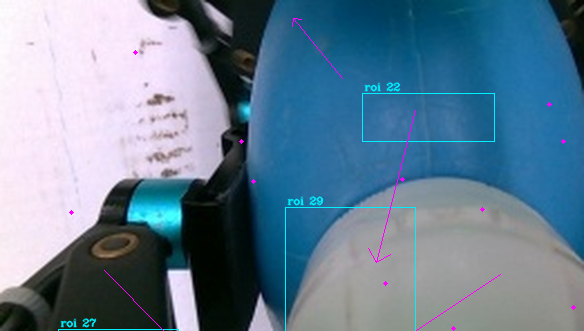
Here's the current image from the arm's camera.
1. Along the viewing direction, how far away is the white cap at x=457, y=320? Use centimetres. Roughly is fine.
5
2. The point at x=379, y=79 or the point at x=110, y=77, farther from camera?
point at x=110, y=77
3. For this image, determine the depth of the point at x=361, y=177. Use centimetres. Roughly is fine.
7
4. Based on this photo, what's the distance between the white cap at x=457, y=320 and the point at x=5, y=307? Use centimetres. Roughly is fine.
6
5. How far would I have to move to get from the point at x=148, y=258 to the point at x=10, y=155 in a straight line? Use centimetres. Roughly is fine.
29
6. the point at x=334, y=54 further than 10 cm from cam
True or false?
False
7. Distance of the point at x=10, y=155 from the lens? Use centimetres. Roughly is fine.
33
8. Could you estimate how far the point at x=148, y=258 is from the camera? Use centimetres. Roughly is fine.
8
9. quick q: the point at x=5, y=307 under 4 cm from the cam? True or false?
False
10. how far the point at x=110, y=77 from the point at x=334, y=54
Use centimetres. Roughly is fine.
27
